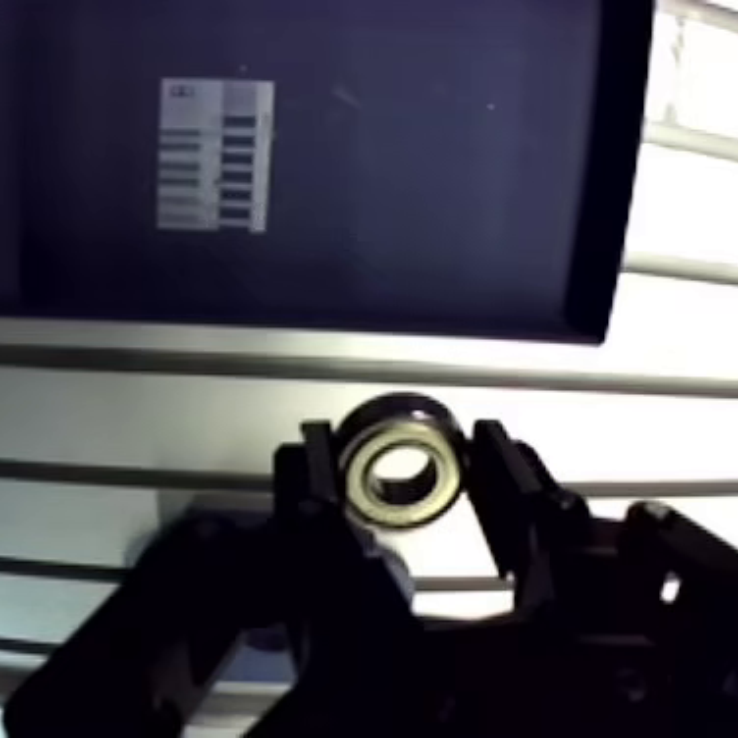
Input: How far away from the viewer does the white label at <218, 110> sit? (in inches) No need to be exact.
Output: 9in
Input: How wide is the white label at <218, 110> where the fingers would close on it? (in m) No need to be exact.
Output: 0.04m
